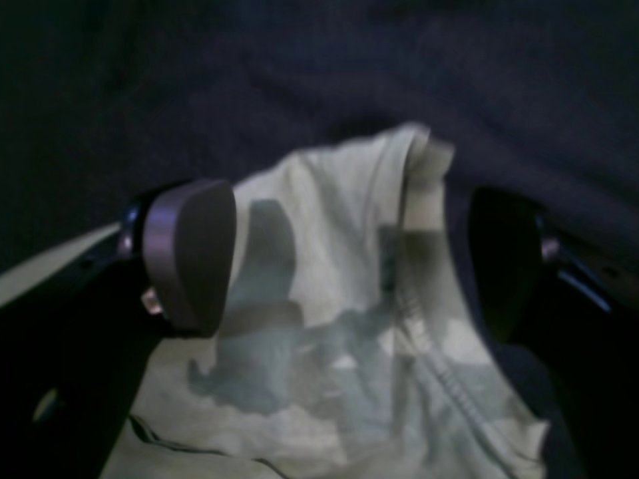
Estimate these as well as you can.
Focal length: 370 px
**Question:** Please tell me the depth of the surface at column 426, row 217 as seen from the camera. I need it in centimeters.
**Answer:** approx. 16.2 cm

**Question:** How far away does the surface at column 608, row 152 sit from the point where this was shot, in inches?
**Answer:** approx. 5.8 in

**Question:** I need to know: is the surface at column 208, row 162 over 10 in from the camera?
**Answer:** nope

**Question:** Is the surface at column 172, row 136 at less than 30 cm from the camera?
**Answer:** yep

